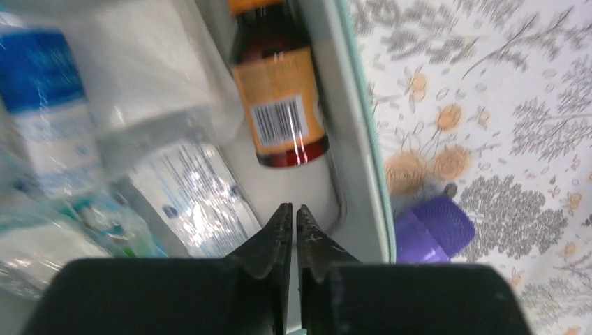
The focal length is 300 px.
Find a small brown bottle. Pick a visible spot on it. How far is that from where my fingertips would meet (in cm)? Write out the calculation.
Where the fingertips would meet: pixel (293, 208), depth ≈ 14.9 cm
Small brown bottle: pixel (272, 55), depth ≈ 14.4 cm
Forward = object depth - fingertip depth = 14.4 - 14.9 = -0.5 cm
Right of the fingertips ≈ -1.0 cm
Down from the fingertips ≈ -7.4 cm
Total distance = √(forward² + right² + down²) = √((-0.5)² + (-1.0)² + (-7.4)²) = 7.5 cm
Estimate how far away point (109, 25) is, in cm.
15.5
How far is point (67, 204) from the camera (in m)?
0.161
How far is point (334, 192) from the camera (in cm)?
23.5
